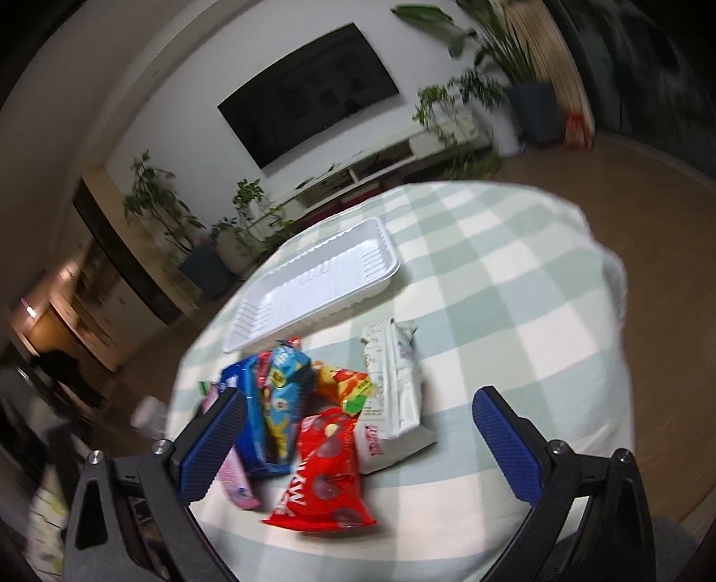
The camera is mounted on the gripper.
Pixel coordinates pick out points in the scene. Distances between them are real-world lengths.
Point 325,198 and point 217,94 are 4.7 feet apart.
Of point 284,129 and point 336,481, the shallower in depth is point 336,481.
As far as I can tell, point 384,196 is 2.0 feet from the camera.
